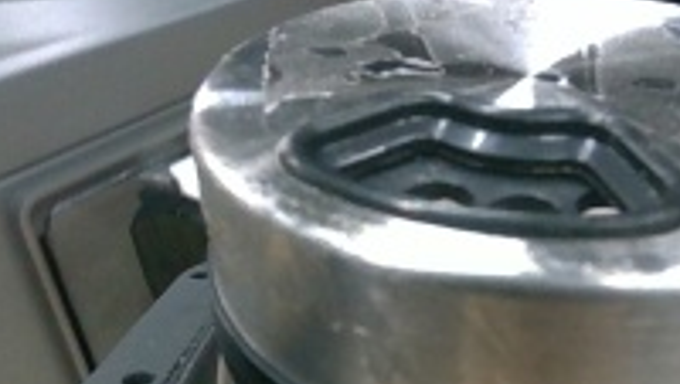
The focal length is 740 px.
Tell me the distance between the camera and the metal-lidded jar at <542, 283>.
About 2.0 inches
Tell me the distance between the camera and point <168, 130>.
About 9.3 inches
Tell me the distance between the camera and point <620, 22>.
About 3.4 inches
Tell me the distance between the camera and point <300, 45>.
About 3.3 inches
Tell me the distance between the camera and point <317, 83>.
About 3.0 inches
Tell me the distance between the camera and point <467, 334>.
About 2.1 inches
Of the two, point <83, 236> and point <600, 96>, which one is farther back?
Point <83, 236>
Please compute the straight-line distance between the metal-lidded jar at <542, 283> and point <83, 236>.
About 7.6 inches
